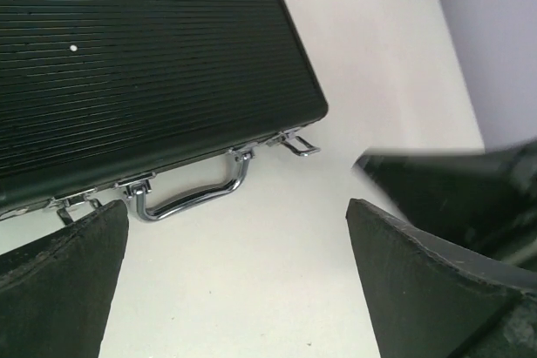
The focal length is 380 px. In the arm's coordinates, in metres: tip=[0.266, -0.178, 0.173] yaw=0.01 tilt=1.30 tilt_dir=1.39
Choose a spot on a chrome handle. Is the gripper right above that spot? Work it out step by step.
Chrome handle: pixel (138, 188)
Where the gripper would land: (113, 253)
Gap right in the image ~ 0.005 m
Gap up in the image ~ 0.044 m
Image right, in the arm's axes = (cos(yaw), sin(yaw)) = (cos(0.01), sin(0.01)) = (1.000, 0.010)
Image up, in the arm's axes = (-sin(yaw), cos(yaw)) = (-0.010, 1.000)
Move = gap right * image right + gap up * image up = 0.005 * (1.000, 0.010) + 0.044 * (-0.010, 1.000) = (0.005, 0.044) m
Target = tip + move = (0.266, -0.178) + (0.005, 0.044) = (0.271, -0.134) m
Distance to move = sqrt(0.005**2 + 0.044**2) = 0.044 m
Lined up (within 0.02 m)? 0.044 >= 0.02, so no
